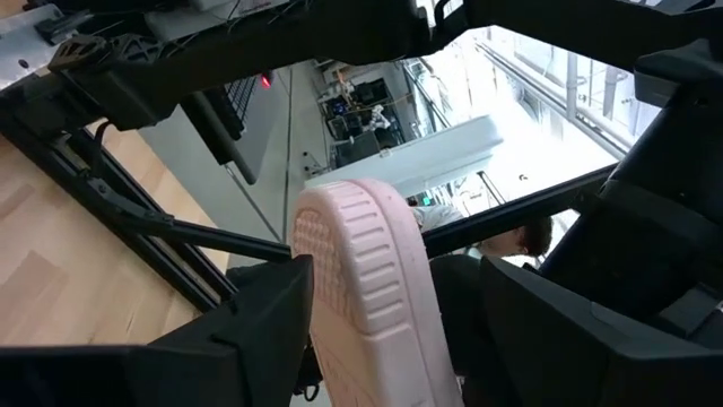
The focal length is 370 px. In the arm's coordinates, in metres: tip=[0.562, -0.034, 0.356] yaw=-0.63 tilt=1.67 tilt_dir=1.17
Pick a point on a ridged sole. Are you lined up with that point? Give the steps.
Ridged sole: at (373, 260)
Where the gripper would land if lowered vertically: (348, 292)
Gap right in the picture ~ -0.008 m (measured in the arm's xy plane; from this camera angle, the point appears right of the landing spot)
Gap up in the picture ~ -0.008 m (measured in the arm's xy plane; from this camera angle, the point appears above the landing spot)
Picture right, in the arm's axes = (cos(yaw), sin(yaw)) = (cos(-0.63), sin(-0.63)) = (0.808, -0.589)
Picture up, in the arm's axes = (-sin(yaw), cos(yaw)) = (0.589, 0.808)
Move = gap right * picture right + gap up * picture up = -0.008 * (0.808, -0.589) + (-0.008) * (0.589, 0.808) = (-0.011, -0.002) m
Target = tip + move = (0.562, -0.034) + (-0.011, -0.002) = (0.551, -0.036) m
Distance to move = sqrt((-0.011)**2 + (-0.002)**2) = 0.011 m
Lined up (within 0.02 m)? 0.011 < 0.02, so yes
